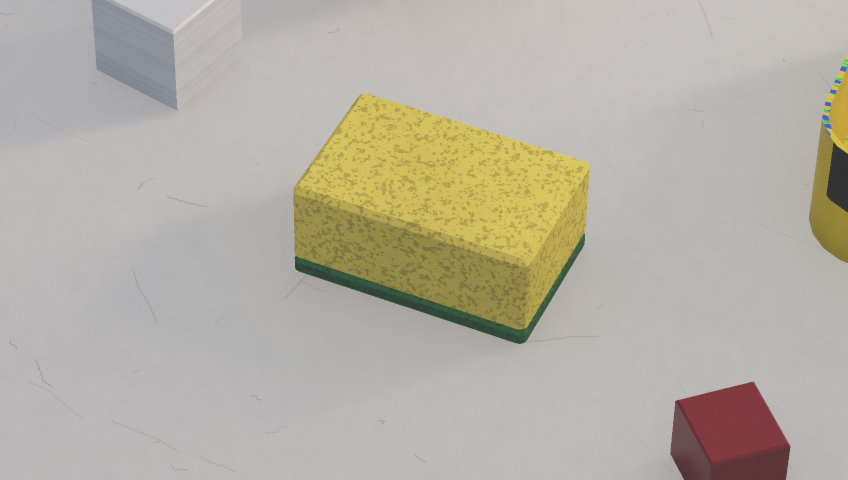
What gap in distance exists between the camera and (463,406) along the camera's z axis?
1112mm

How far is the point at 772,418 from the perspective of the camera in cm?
107.2

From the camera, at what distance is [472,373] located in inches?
44.20

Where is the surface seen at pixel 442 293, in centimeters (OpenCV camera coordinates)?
(0.6, 1.8, 113.1)

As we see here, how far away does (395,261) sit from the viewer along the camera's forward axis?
113.1cm

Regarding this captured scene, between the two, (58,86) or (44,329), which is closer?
(44,329)

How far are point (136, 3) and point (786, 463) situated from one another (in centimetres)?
30.4

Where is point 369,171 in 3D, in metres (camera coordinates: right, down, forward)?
(-0.019, -0.024, 1.136)

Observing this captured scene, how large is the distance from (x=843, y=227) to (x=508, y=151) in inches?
4.77

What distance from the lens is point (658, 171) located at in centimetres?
119.7

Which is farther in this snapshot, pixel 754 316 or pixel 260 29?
pixel 260 29

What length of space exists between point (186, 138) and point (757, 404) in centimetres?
25.2

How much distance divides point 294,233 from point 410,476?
10.7cm

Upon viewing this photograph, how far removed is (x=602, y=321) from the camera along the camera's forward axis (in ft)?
3.745

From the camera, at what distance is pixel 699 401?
107.7cm

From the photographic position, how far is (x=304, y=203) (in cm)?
113.1

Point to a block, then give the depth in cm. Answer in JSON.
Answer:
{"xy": [728, 437], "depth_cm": 106.6}
